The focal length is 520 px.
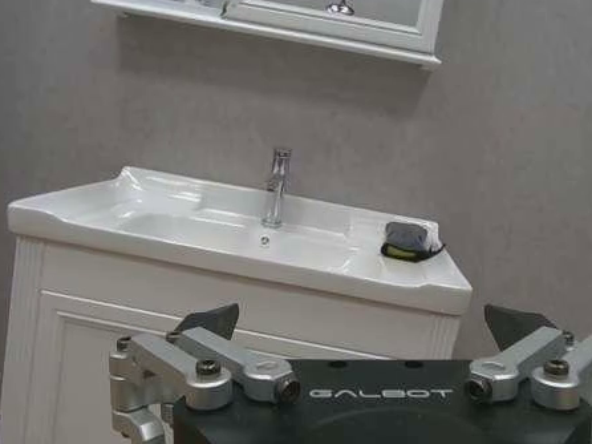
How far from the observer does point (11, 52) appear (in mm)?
1210

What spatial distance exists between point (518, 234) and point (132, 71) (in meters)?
0.956

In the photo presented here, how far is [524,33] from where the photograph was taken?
1058 millimetres

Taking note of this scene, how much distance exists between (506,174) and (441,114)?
202 millimetres

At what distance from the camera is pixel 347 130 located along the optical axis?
1149mm

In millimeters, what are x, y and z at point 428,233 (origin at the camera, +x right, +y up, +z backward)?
(289, -24, -1117)

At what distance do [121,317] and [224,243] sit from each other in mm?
260

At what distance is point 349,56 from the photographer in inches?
43.90

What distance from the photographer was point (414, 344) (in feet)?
2.634

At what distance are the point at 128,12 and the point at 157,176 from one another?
0.367 meters

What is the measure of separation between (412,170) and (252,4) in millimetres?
491

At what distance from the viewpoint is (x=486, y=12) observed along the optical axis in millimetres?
1058

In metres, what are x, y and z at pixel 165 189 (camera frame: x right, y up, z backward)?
(-0.295, 0.075, -1.195)

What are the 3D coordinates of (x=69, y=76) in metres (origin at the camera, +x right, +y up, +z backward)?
(-0.517, 0.334, -1.202)

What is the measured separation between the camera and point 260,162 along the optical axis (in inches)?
46.70

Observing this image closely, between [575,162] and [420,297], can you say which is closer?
[420,297]

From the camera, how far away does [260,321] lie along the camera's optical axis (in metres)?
0.827

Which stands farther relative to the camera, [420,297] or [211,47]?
[211,47]

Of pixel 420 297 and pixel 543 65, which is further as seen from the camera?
pixel 543 65

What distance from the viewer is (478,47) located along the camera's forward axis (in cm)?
107.7

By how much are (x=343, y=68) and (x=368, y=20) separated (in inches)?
5.42
